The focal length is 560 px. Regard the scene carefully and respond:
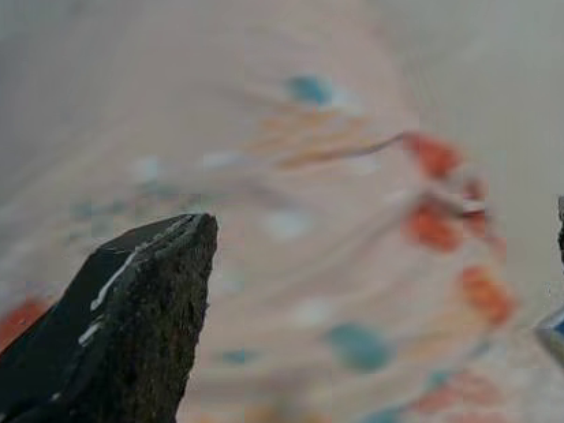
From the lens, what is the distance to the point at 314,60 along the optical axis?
34.7 centimetres

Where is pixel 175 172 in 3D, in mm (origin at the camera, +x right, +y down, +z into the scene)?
(-54, -20, 296)

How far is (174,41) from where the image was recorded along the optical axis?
373mm

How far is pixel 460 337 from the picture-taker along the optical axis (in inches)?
9.60

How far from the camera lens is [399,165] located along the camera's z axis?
0.961ft

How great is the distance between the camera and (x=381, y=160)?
11.55 inches

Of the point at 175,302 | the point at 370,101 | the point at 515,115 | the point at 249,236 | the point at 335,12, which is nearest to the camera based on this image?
the point at 175,302

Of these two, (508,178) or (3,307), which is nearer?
(3,307)

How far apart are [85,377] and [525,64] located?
617 millimetres

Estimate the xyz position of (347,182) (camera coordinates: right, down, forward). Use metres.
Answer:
(0.034, -0.015, 0.283)

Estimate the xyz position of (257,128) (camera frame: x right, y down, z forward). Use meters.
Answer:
(-0.013, -0.045, 0.307)

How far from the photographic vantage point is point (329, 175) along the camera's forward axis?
0.285 m

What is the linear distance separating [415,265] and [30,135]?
0.241 metres

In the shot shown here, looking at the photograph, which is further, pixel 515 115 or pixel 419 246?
pixel 515 115

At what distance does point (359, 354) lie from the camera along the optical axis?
23.2 cm

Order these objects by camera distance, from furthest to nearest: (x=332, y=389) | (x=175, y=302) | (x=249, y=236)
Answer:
(x=249, y=236), (x=332, y=389), (x=175, y=302)

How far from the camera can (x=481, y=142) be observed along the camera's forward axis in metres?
0.510

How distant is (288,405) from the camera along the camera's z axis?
0.731 feet

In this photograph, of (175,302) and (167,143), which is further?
(167,143)

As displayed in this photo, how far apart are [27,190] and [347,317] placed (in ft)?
0.620

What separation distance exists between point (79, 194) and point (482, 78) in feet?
1.420

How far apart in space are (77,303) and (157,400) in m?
0.020
